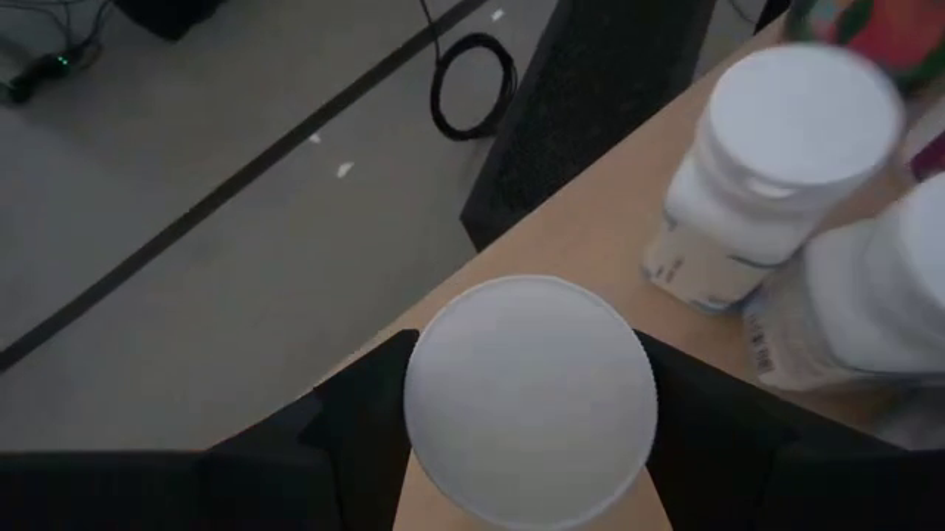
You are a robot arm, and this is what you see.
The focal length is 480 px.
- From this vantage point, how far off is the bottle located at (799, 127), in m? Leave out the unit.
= 0.105
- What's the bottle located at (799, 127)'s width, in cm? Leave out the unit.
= 3.8
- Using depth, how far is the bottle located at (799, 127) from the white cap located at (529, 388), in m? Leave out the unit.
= 0.084
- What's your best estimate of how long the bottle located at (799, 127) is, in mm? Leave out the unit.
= 88
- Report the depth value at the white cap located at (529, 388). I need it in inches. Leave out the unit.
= 3.3
